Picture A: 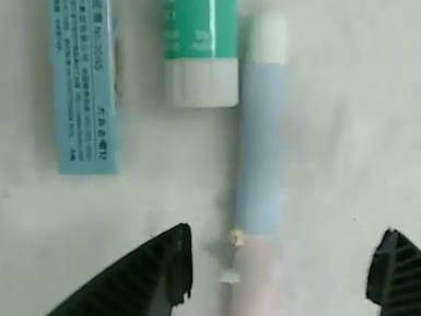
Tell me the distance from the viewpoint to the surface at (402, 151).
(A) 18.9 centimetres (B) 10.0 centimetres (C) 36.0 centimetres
A
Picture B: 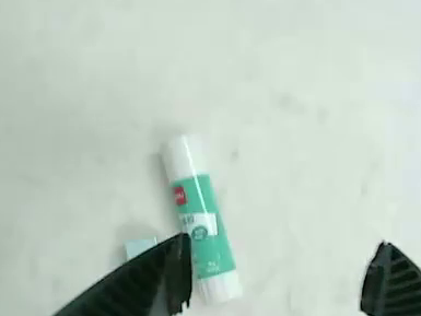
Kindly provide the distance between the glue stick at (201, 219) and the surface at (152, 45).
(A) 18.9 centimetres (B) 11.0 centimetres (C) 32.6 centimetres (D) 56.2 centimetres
B
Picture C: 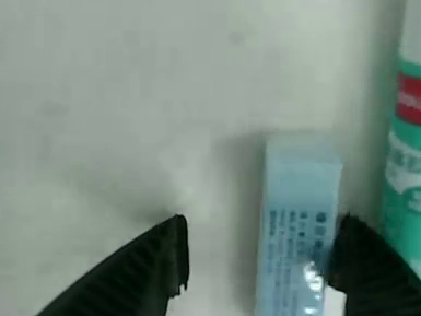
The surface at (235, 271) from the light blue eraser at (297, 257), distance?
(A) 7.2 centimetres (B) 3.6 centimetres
B
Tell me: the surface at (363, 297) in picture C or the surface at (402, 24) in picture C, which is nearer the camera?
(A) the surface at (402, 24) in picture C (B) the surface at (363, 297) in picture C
B
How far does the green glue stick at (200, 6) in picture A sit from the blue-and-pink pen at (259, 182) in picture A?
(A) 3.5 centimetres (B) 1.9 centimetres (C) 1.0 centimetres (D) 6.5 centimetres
D
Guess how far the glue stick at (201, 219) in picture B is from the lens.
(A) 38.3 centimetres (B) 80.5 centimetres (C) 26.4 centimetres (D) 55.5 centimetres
C
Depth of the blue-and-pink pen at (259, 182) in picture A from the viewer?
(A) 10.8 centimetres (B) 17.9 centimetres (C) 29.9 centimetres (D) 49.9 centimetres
B
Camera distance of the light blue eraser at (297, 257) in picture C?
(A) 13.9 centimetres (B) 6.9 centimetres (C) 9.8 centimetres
A
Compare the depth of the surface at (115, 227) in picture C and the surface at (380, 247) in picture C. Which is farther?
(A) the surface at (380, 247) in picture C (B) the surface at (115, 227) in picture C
B
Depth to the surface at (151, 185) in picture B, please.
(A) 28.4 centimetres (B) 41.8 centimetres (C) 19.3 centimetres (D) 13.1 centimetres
A
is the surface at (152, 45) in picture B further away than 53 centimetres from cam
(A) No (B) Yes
A
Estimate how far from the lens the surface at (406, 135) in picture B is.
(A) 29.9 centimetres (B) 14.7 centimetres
A
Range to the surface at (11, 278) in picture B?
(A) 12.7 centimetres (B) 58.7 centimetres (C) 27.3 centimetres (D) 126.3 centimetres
C
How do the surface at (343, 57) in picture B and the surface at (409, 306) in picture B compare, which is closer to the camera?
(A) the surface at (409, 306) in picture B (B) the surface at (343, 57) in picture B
A
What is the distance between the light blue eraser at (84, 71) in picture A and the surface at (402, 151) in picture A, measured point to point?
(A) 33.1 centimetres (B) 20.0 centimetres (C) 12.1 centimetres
C
